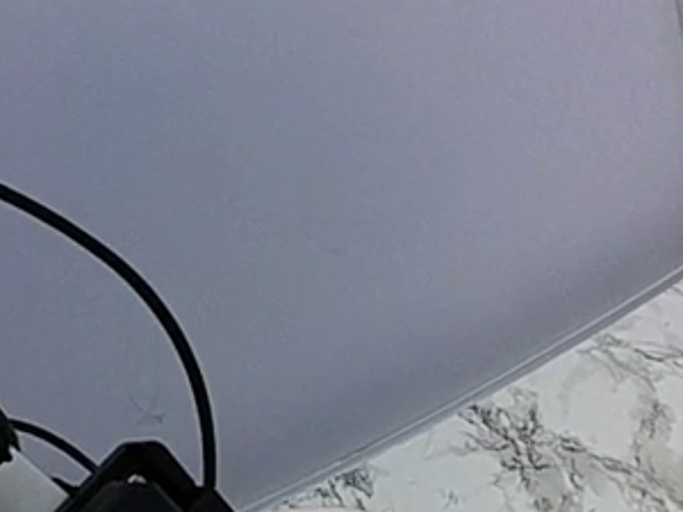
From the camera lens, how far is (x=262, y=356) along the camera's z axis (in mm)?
653

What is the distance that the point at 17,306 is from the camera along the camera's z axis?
0.56 m

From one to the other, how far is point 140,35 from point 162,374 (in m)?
0.27

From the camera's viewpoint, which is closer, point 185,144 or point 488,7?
point 185,144

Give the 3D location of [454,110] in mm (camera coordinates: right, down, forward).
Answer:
(98, -124, 662)

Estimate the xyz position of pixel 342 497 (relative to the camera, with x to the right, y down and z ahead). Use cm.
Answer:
(0.3, 19.2, 60.9)

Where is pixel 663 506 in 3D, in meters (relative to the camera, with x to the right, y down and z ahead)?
(0.225, 0.170, 0.496)

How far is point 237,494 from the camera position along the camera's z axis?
2.234 feet

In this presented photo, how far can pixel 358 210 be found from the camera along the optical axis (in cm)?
65.1

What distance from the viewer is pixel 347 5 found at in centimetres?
60.0

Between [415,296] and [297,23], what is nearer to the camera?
[297,23]

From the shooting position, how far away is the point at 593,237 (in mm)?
762

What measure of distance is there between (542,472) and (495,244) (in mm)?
227

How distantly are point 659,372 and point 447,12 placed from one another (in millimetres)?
347

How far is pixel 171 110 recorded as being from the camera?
1.868 ft

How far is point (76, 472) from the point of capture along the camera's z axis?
24.20 inches

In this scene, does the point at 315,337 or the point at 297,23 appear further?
the point at 315,337

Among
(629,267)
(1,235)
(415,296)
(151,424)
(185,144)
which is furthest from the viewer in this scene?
(629,267)

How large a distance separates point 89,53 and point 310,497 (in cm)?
38.6

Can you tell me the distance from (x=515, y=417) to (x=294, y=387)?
190 mm

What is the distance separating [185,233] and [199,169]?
5.1 centimetres

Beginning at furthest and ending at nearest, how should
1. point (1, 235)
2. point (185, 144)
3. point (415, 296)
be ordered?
point (415, 296) > point (185, 144) > point (1, 235)

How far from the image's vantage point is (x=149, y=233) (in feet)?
1.93
